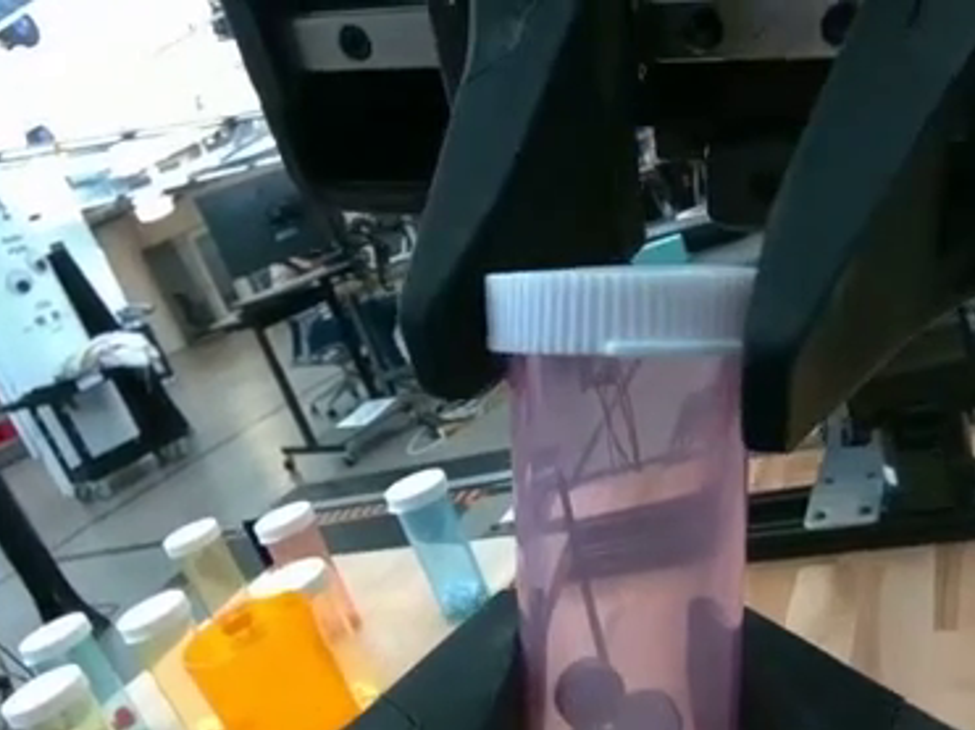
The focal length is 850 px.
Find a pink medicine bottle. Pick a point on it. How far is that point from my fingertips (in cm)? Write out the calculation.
Where the fingertips would meet: at (620, 629), depth: about 11.0 cm
Pink medicine bottle: at (626, 579), depth: about 7.7 cm
Forward = object depth - fingertip depth = 7.7 - 11.0 = -3.3 cm
Right of the fingertips: about -0.2 cm
Down from the fingertips: about -1.0 cm
Straight-line distance = sqrt(forward^2 + right^2 + down^2) = sqrt((-3.3)^2 + (-0.2)^2 + (-1.0)^2) = 3.5 cm
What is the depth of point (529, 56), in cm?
9.4
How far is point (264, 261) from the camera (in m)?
4.021
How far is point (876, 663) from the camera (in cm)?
47.1
